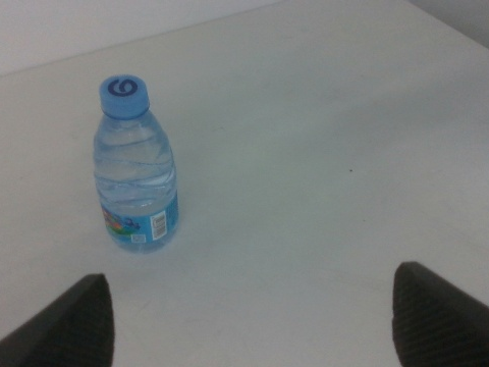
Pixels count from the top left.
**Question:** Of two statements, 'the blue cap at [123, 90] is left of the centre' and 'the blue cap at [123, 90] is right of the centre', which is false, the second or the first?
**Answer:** The second.

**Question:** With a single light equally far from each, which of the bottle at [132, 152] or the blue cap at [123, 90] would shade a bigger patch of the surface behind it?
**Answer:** The bottle.

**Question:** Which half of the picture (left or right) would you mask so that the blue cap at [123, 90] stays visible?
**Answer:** Right.

